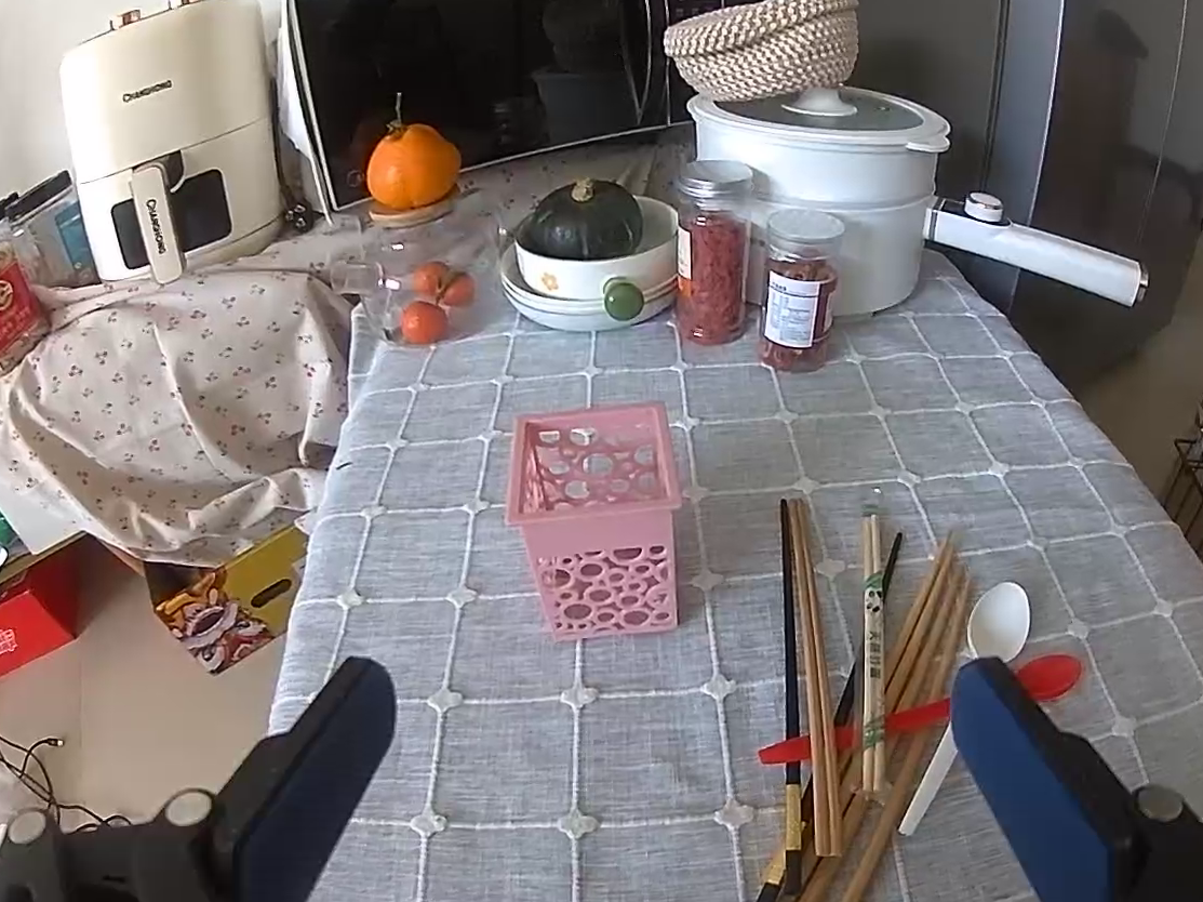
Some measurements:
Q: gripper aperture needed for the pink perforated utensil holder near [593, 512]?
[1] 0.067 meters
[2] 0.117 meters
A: [1]
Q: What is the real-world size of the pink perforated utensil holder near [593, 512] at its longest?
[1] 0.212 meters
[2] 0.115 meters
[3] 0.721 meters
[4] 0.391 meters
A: [2]
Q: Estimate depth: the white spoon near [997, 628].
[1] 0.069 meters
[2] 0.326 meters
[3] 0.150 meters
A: [2]
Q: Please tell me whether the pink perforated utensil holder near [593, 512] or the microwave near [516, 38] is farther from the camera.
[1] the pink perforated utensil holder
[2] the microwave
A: [2]
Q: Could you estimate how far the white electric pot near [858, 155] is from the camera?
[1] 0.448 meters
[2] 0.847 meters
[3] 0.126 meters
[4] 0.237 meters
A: [1]
